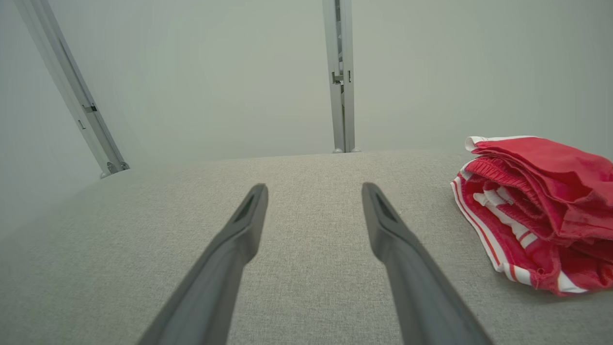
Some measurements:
Q1. What is the true 3D distance from point column 243, row 33 to point column 45, row 88? Report lengths in meters.
A1. 0.696 metres

Q2. Please report how much more distance separates the camera from point column 148, row 118 than from point column 547, row 298. Report lengths in meters.
A2. 0.753 metres

Q3. Can you tell how far point column 528, row 90 is from the camera? Report lengths in meters.
A3. 0.663 metres

